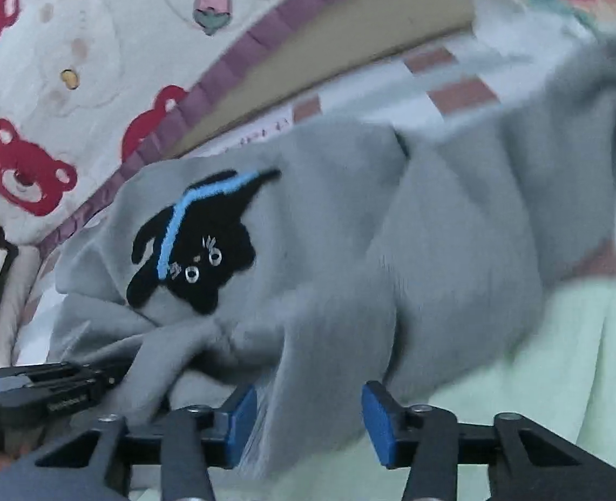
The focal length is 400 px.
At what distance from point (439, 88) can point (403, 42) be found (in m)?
0.111

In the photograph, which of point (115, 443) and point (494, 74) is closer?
point (115, 443)

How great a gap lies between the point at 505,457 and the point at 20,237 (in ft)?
3.385

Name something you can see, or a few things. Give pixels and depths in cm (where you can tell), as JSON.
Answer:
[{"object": "checked cover", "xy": [448, 84], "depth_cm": 50.7}, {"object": "pale green sheet", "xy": [609, 386]}]

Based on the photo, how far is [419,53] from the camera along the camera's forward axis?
0.566m

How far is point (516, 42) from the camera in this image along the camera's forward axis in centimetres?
48.4

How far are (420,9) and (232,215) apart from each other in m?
0.434

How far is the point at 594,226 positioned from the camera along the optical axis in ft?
0.836

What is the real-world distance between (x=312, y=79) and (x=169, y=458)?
0.617m

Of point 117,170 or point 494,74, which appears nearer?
point 494,74

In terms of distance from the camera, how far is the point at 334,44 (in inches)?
21.89

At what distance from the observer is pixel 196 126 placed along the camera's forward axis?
646 millimetres

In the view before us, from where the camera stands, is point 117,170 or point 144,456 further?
point 117,170

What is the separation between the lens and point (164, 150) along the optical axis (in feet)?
2.204

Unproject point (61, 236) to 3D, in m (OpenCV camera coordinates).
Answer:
(-0.552, -0.048, 0.781)

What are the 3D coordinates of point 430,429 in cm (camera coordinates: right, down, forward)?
(2.8, 4.0, 8.1)

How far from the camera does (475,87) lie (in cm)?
47.8

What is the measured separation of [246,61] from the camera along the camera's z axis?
1.876 ft
